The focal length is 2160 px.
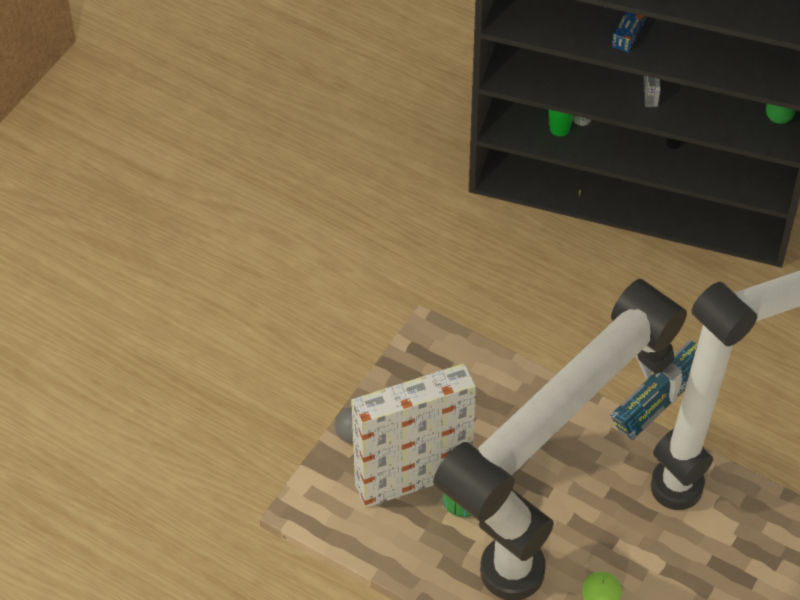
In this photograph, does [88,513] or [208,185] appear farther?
[208,185]

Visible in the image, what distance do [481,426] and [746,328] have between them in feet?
2.160

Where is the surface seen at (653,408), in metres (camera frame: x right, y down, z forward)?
(0.441, 0.189, 3.761)

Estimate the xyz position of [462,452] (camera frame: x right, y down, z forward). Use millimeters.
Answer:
(95, 231, 3281)

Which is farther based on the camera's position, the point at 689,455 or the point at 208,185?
the point at 208,185

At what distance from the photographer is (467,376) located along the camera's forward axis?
11.869ft

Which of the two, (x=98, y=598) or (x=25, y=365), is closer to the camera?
(x=98, y=598)

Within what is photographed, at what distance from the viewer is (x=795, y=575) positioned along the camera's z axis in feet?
12.207

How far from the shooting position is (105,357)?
5043 millimetres

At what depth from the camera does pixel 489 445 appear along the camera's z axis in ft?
10.862

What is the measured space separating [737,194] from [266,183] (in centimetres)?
115.3

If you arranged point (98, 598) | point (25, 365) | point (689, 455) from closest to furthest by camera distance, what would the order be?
point (689, 455) → point (98, 598) → point (25, 365)

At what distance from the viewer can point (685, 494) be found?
377.3cm

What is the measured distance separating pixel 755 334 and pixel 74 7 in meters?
1.981

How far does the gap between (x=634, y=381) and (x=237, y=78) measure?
132.9cm

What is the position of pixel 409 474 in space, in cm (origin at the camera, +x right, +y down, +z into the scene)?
(1.7, 30.3, 376.2)

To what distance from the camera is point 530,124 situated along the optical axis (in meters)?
5.175

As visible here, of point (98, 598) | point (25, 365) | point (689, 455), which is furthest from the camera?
point (25, 365)

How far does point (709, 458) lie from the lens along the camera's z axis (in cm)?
370.6

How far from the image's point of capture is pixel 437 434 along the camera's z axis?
12.098 feet

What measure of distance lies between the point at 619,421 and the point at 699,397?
23.0 cm

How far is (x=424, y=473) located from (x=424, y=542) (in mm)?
120

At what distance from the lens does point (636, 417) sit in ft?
12.287
